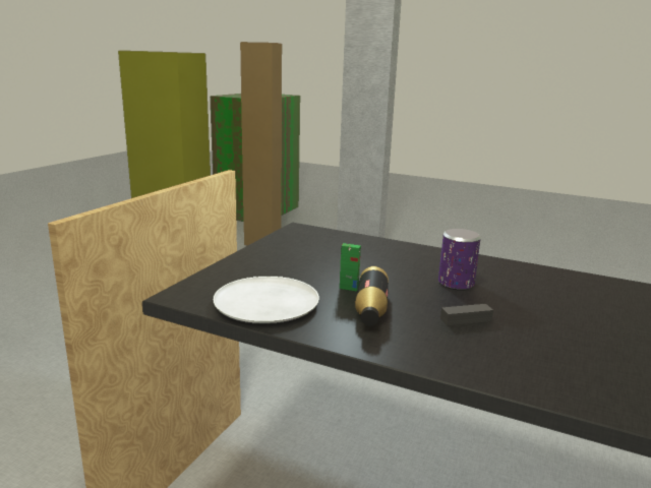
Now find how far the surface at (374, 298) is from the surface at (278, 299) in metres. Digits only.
0.196
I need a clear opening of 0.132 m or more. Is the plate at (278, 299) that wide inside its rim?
Yes
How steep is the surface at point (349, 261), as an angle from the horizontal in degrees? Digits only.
90
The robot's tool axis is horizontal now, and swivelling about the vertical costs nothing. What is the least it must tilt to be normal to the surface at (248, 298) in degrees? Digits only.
90
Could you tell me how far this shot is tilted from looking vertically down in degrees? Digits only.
71
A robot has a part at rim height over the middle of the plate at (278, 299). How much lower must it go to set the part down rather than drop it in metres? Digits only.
0.012
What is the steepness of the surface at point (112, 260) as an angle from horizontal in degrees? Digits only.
90
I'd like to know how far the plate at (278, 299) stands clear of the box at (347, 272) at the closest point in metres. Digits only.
0.061
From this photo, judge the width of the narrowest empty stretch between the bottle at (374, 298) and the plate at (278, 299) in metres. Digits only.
0.070
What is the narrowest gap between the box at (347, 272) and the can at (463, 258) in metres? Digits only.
0.173
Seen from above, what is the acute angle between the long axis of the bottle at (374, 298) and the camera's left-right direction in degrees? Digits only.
83
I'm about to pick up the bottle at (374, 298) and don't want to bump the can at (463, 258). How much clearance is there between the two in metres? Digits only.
0.126
